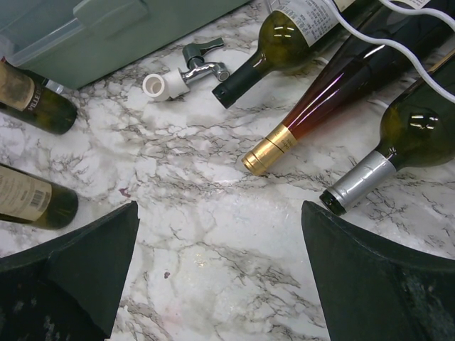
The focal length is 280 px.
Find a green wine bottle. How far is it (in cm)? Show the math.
Pixel: (35, 202)
Endpoints: (31, 224), (40, 178)
Apparent size = √((40 − 31)² + (224 − 178)²) = 47 px
Physical size ≈ 6.9 cm
Distance from the camera = focal length × physical size ÷ apparent size = 280 × 6.9 ÷ 47 = 41.1 cm
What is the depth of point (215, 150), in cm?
38.9
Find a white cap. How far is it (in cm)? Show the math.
Pixel: (160, 88)
Endpoints: (143, 90), (183, 81)
Apparent size = √((183 − 143)² + (90 − 81)²) = 41 px
Physical size ≈ 5.8 cm
Distance from the camera = focal length × physical size ÷ apparent size = 280 × 5.8 ÷ 41 = 39.6 cm
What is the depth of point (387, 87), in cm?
30.7
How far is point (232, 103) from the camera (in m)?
0.35
